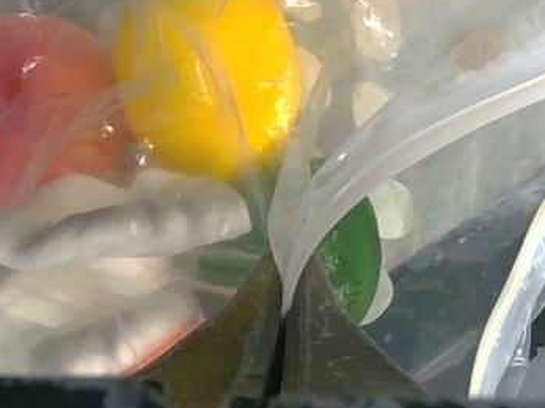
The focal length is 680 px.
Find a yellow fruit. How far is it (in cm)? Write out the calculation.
Position in the image: (206, 69)
Edge pixels: (119, 86), (292, 45)
Size in the image = √((292 - 119)² + (86 - 45)²) = 178 px
Actual size ≈ 6.2 cm
Depth = focal length · actual size / size in the image = 680 · 6.2 / 178 = 23.7 cm
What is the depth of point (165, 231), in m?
0.20
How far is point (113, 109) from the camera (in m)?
0.23
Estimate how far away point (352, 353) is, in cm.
8.8
